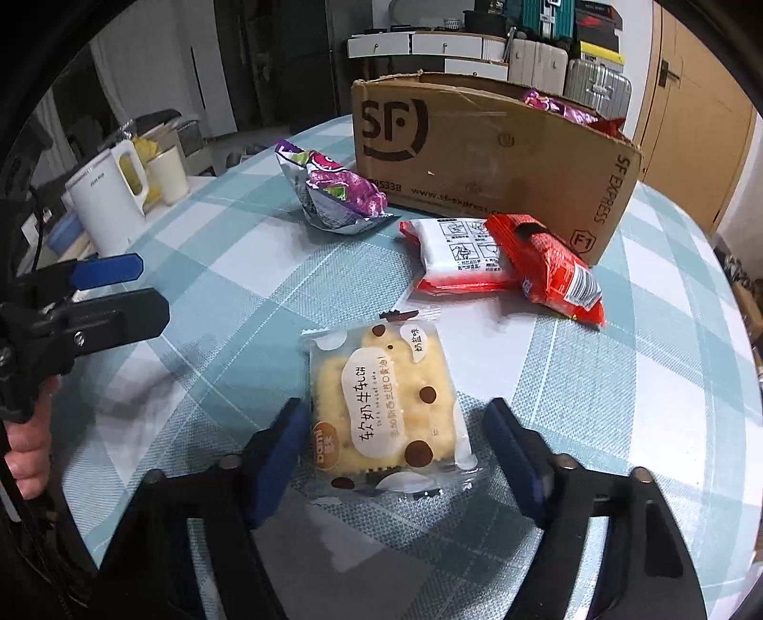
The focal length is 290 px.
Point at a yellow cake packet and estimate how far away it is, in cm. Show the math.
Pixel: (386, 410)
Edge pixels: (313, 428), (455, 391)
Apparent size = sqrt((455 - 313)^2 + (428 - 391)^2) = 147 px
Physical size ≈ 6.3 cm
Depth = focal length * physical size / apparent size = 290 * 6.3 / 147 = 12.4 cm
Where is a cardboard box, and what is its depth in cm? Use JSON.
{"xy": [487, 153], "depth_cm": 17.0}
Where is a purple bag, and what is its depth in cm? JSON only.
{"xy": [334, 191], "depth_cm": 18.1}
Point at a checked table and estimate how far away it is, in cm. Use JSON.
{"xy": [620, 382], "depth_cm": 14.1}
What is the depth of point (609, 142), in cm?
11.8
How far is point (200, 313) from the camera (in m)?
0.182
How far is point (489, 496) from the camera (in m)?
0.113
